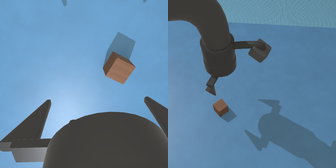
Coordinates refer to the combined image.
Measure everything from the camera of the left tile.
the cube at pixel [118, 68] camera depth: 17.4 cm
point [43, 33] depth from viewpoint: 17.9 cm
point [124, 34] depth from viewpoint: 18.2 cm
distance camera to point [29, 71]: 20.2 cm
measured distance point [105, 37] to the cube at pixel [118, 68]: 4.2 cm
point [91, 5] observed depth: 16.6 cm
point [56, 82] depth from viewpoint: 21.2 cm
